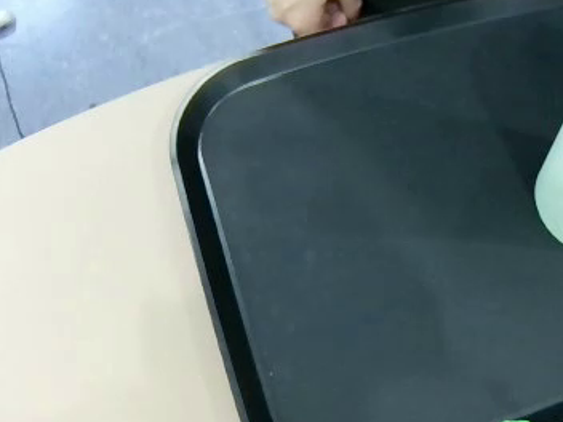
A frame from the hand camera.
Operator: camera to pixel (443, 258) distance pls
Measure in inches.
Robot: About 12.0 inches.
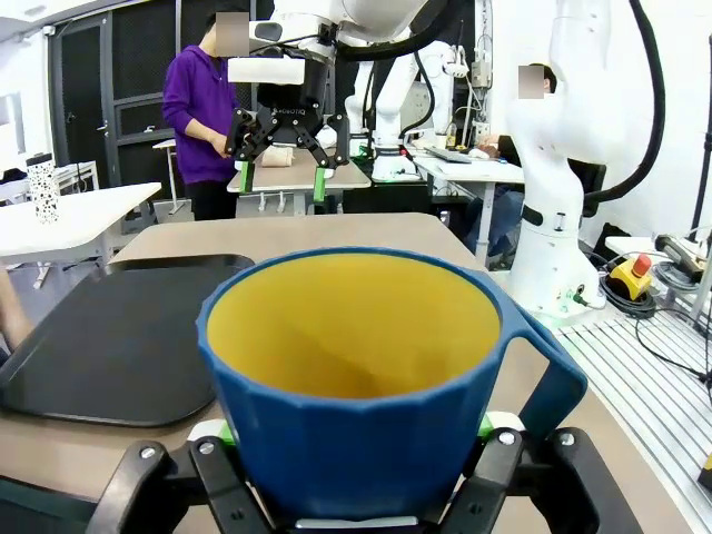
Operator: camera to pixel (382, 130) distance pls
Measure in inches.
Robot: About 67.2 inches.
